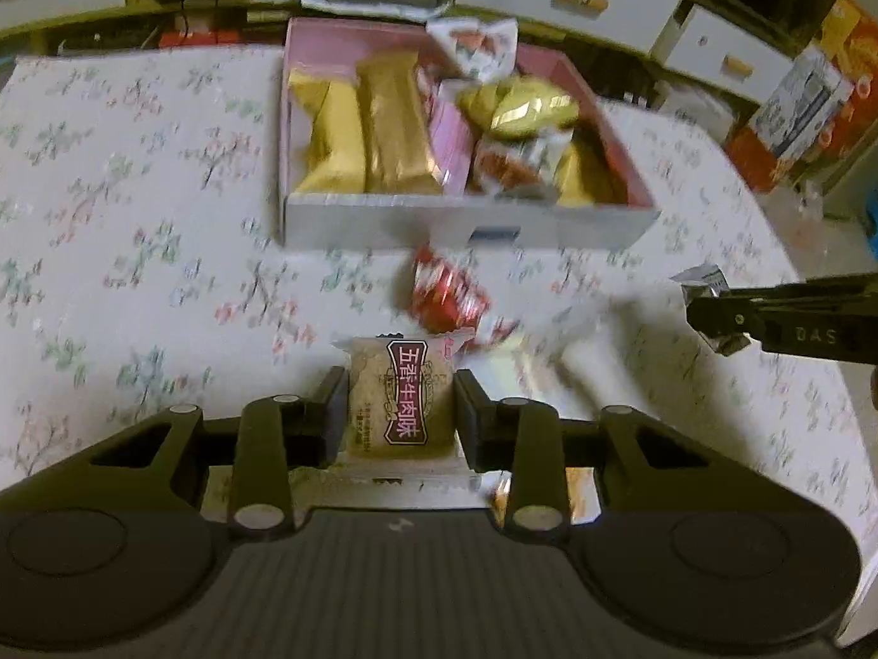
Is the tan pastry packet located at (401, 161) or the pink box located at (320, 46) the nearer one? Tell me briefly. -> The tan pastry packet.
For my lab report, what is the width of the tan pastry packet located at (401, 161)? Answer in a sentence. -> I'd say 3.4 centimetres.
